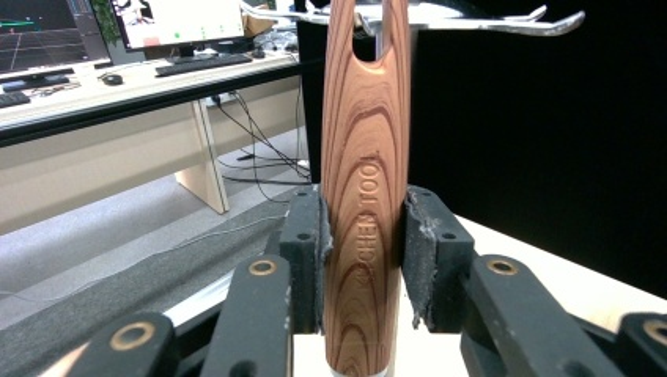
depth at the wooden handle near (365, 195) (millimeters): 91
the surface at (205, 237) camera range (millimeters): 1751
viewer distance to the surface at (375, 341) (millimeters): 102
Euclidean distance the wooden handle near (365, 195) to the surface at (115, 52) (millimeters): 2156
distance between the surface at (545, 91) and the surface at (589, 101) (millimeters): 62
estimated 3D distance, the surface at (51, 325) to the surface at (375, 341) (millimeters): 1693
